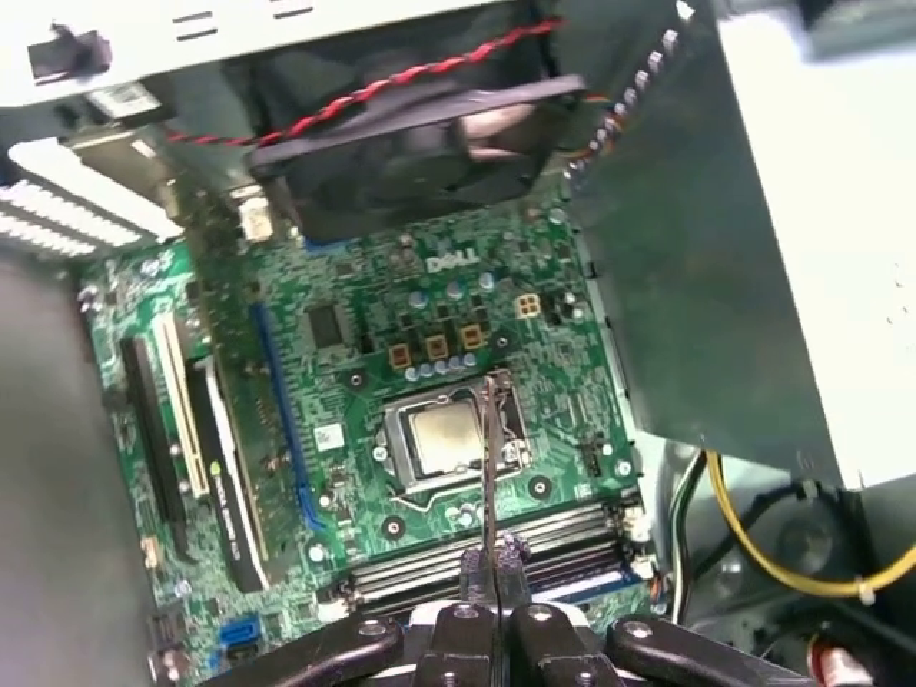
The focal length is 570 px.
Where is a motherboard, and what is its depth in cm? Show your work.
Pixel: (294, 382)
Edges: (118, 440), (610, 374)
Size in the image = sqrt((610 - 118)**2 + (440 - 374)**2) = 496 px
Real size ~ 24.5 cm
Distance from the camera = focal length * real size / size in the image = 570 * 24.5 / 496 = 28.2 cm
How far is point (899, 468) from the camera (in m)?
0.147
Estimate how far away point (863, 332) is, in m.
0.148
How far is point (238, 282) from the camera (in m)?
0.254
